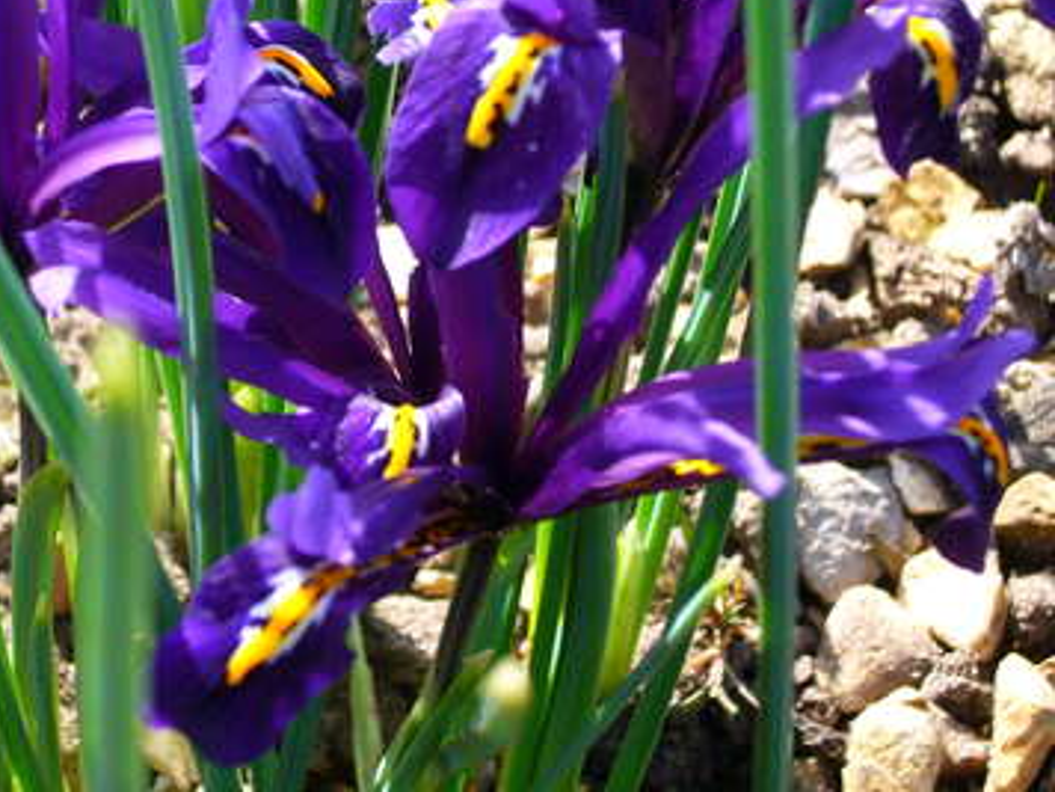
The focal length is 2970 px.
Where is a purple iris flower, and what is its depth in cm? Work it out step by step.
Location: (466, 381)
Endpoints: (164, 639), (982, 301)
Apparent span = √((982 − 164)² + (639 − 301)²) = 885 px
Actual span ≈ 7.1 cm
Distance = focal length × actual span / apparent span = 2970 × 7.1 / 885 = 23.8 cm
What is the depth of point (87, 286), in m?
0.238
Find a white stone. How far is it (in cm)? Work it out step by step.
Location: (846, 529)
Endpoints: (840, 464), (849, 585)
Apparent span = √((849 − 840)² + (585 − 464)²) = 121 px
Actual span ≈ 1.5 cm
Distance = focal length × actual span / apparent span = 2970 × 1.5 / 121 = 36.8 cm
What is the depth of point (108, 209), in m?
0.258
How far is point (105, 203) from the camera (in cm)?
25.7
